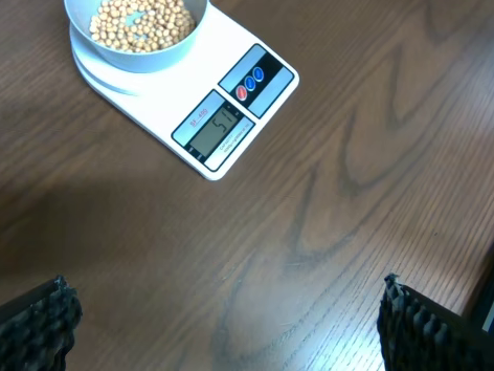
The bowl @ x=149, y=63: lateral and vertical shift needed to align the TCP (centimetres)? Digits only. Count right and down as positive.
(-7.0, -3.6)

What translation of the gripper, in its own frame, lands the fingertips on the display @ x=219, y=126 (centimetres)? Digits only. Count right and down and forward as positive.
(-1.2, 2.6, 25.3)

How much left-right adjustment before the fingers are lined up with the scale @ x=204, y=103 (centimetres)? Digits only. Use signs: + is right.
-2.6

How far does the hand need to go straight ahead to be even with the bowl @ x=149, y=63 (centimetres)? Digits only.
23.4

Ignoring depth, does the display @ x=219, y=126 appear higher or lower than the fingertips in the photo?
higher

